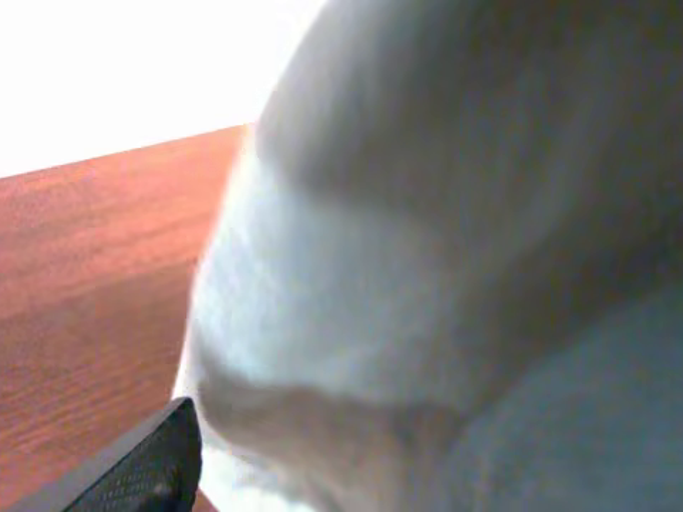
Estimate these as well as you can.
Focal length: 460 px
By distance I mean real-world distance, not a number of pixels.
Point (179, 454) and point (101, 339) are 294mm apart.
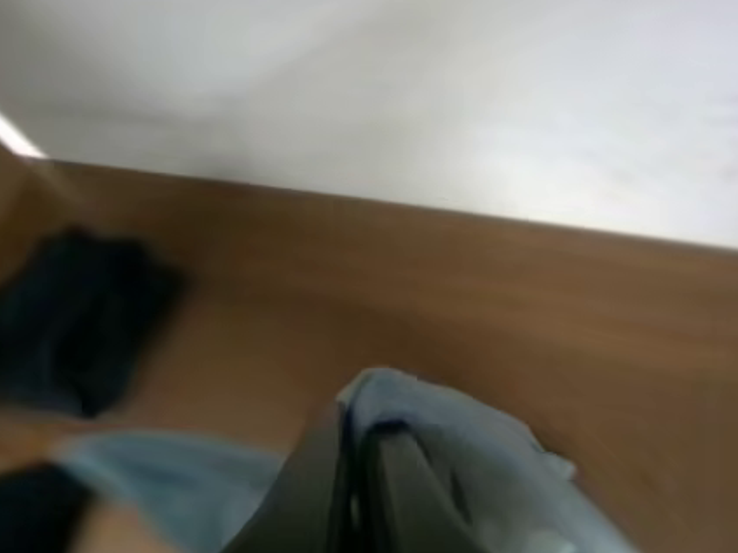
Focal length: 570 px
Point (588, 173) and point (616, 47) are 155mm apart.
